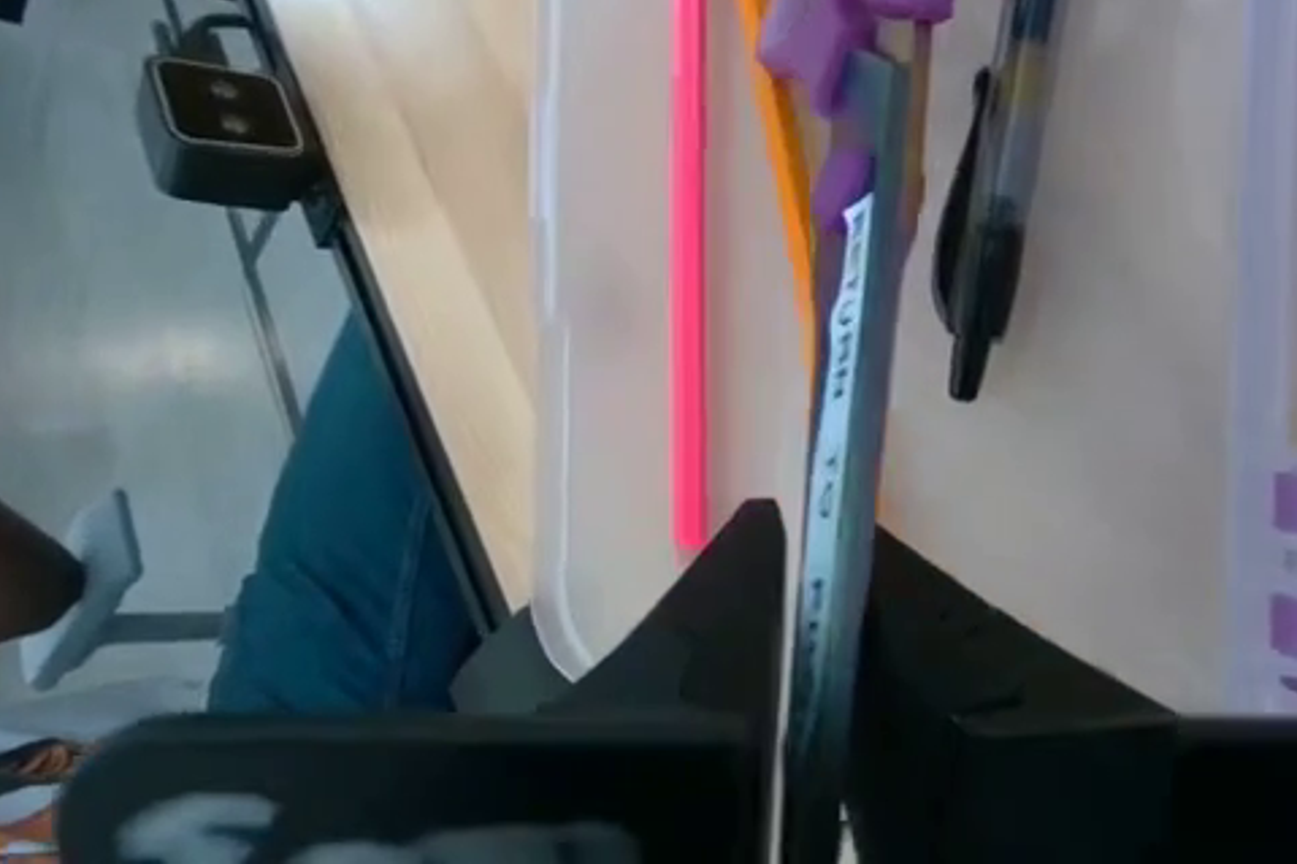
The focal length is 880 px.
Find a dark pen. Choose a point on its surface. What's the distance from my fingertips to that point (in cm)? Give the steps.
Where the fingertips would meet: pixel (787, 529), depth ≈ 10.9 cm
Dark pen: pixel (1011, 134), depth ≈ 14.3 cm
Forward = object depth − fingertip depth = 14.3 − 10.9 = 3.4 cm
Right of the fingertips ≈ 4.0 cm
Down from the fingertips ≈ -5.9 cm
Distance = √(forward² + right² + down²) = √(3.4² + 4.0² + (-5.9)²) = 7.9 cm
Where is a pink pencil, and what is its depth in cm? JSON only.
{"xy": [689, 212], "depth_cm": 19.5}
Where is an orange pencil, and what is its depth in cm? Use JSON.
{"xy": [789, 182], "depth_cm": 17.9}
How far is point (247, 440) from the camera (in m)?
2.382
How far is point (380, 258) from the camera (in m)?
0.298
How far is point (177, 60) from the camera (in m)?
0.305
